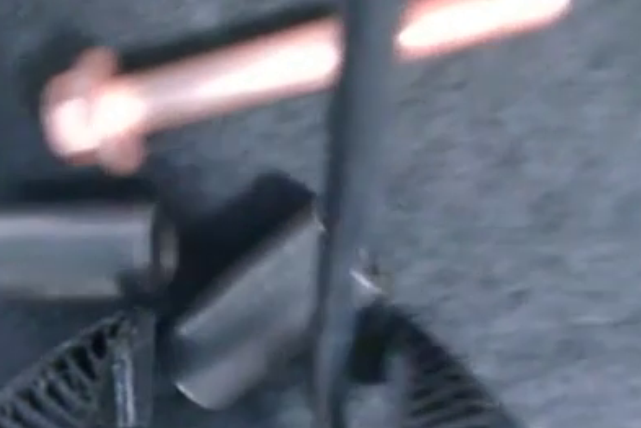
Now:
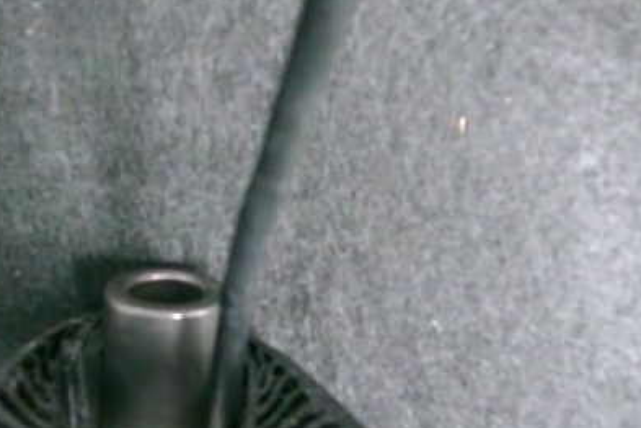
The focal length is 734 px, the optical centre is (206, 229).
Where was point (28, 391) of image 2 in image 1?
on the gripper
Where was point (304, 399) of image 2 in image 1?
on the gripper
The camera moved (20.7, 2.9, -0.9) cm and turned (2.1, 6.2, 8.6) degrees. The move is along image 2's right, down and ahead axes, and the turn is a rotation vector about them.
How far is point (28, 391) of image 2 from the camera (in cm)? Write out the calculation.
In image 1: it moves with the camera, so can't triangulate
Depth ~ 10.4 cm
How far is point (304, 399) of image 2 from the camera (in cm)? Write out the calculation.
In image 1: it moves with the camera, so can't triangulate
Depth ~ 10.5 cm
